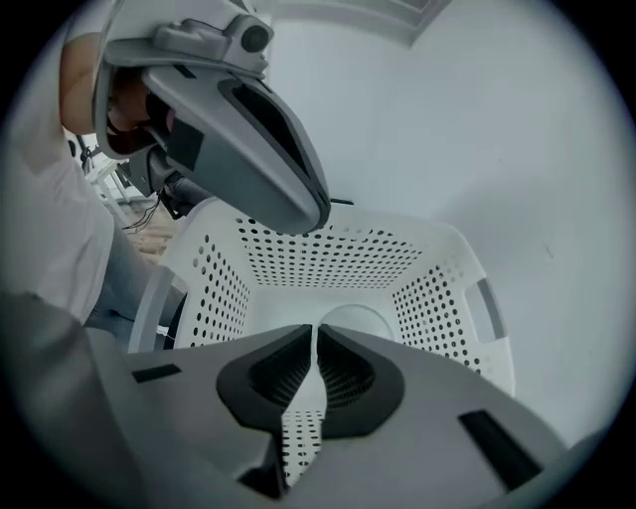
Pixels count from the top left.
Of the point at <301, 331> and the point at <196, 245>, the one sitting further away is the point at <196, 245>.
From where the picture was taken, the cup at pixel <358, 320> is about 295 mm away.
The distance from the camera to the basket at pixel <328, 258> is 229 mm.
The point at <230, 191> sits 53 mm from the camera.
As far as I can tell, the point at <328, 285> is 300 mm from the camera.
In camera coordinates, the point at <420, 129> has a depth of 346 mm.
Seen from the camera, the point at <223, 319> lies at a depth of 176 mm.
